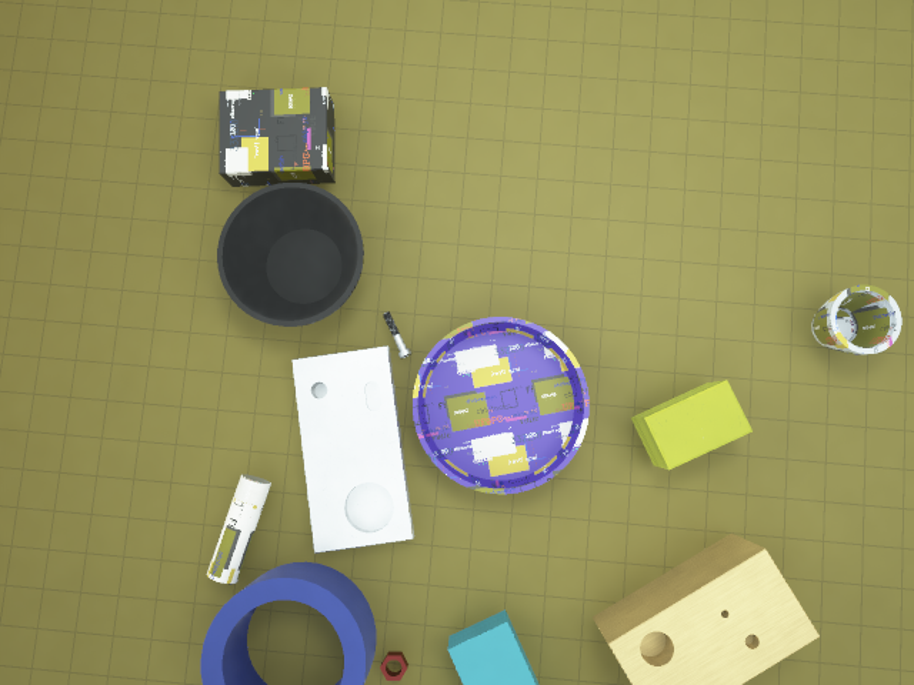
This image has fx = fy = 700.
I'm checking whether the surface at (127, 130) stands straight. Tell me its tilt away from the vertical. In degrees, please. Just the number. 90
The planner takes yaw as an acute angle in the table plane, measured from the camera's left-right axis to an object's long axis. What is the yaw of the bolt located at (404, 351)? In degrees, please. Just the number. 64
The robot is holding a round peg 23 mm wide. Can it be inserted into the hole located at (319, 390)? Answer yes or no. No
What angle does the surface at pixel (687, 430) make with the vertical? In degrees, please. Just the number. 90
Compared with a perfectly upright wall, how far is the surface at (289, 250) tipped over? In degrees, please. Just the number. 90
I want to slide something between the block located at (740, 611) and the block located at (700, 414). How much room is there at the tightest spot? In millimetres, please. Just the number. 64
